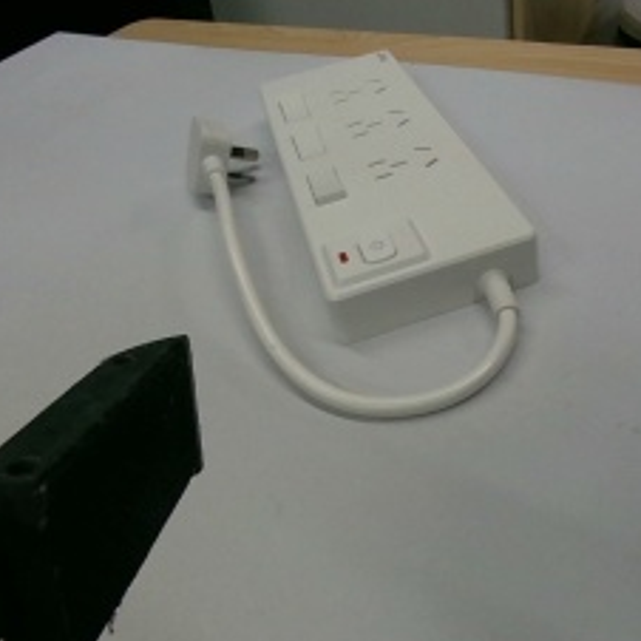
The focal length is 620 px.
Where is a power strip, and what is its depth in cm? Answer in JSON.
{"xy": [412, 216], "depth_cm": 25.7}
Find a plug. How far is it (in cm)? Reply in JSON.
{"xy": [211, 143], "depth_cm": 31.5}
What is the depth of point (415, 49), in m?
0.496
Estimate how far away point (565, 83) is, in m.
0.372
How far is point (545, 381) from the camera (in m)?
0.218
